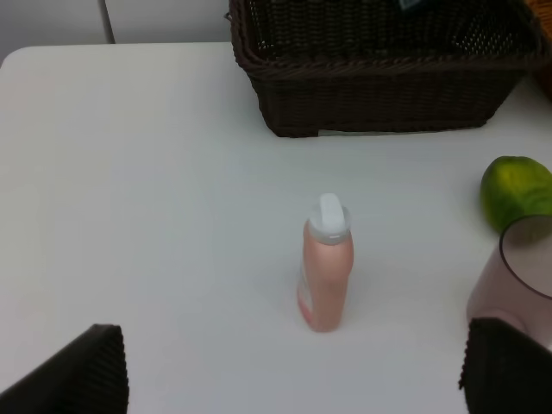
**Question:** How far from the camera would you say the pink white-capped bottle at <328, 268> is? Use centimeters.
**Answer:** 34.1 cm.

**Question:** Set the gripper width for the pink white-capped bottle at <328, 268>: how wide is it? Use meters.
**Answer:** 0.035 m.

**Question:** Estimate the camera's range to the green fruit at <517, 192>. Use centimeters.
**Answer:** 43.3 cm.

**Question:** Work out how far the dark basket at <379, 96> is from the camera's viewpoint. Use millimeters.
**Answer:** 487 mm.

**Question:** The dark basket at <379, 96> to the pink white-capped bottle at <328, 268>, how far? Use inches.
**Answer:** 8.4 in.

